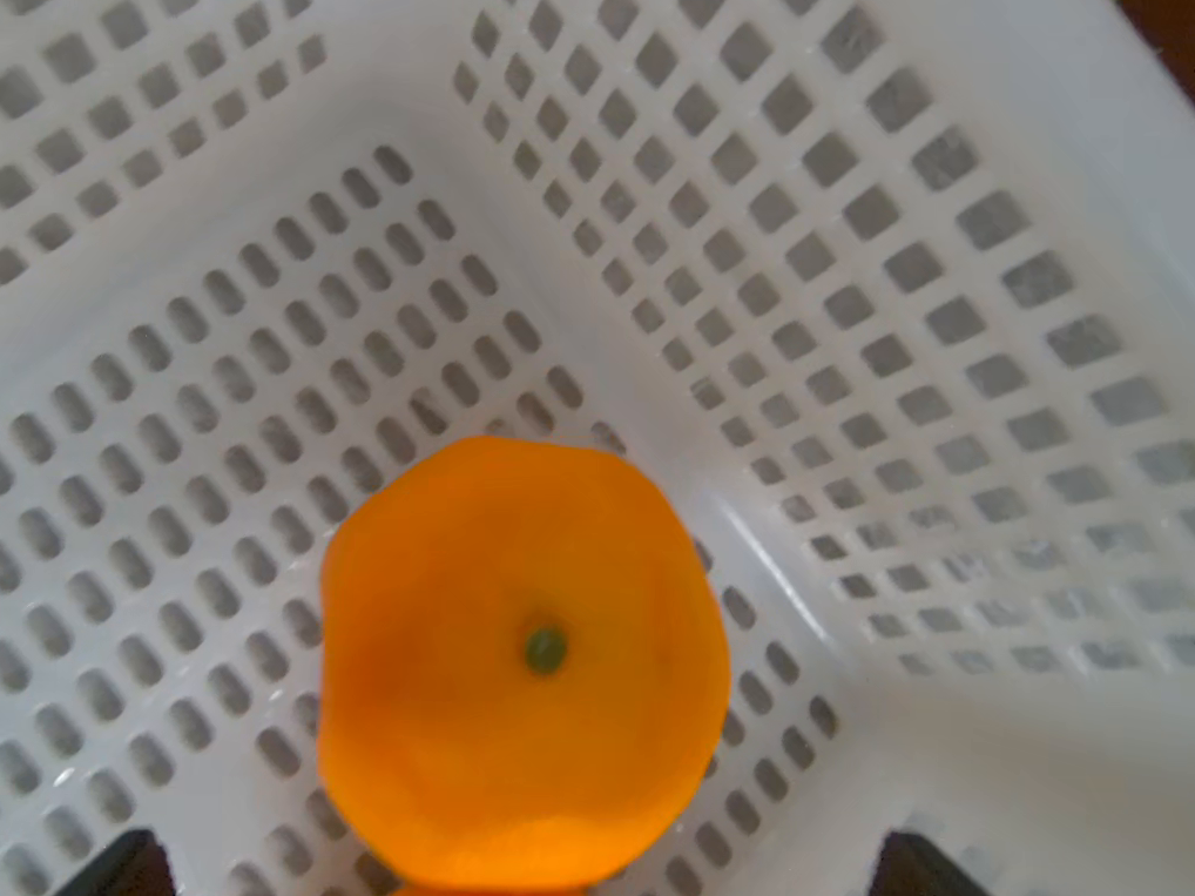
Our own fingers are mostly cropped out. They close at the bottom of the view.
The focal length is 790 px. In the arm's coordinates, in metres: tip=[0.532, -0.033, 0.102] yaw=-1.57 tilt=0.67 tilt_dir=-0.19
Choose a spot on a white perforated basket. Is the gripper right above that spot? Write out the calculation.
White perforated basket: pixel (56, 132)
Spot straight below the gripper: (497, 820)
Offset right in the picture: about -0.077 m
Offset up in the picture: about 0.105 m
Picture right, in the arm's axes = (cos(yaw), sin(yaw)) = (cos(-1.57), sin(-1.57)) = (0.001, -1.000)
Picture up, in the arm's axes = (-sin(yaw), cos(yaw)) = (1.000, 0.001)
Move = offset right * picture right + offset up * picture up = -0.077 * (0.001, -1.000) + 0.105 * (1.000, 0.001) = (0.105, 0.077) m
Goal = tip + move = (0.532, -0.033) + (0.105, 0.077) = (0.637, 0.044) m
Length of the move = sqrt(0.105^2 + 0.077^2) = 0.130 m
Lined up (within 0.02 m)? 0.130 >= 0.02, so no
